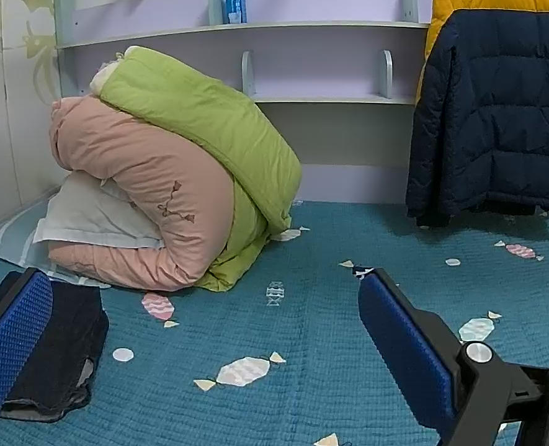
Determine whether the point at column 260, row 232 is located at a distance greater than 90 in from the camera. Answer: No
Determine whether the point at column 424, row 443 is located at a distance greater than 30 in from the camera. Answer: No
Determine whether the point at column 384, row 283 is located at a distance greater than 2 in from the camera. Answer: Yes
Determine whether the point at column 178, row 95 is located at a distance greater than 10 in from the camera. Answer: Yes
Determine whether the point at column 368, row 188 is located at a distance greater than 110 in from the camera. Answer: No
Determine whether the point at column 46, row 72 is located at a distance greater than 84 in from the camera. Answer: No
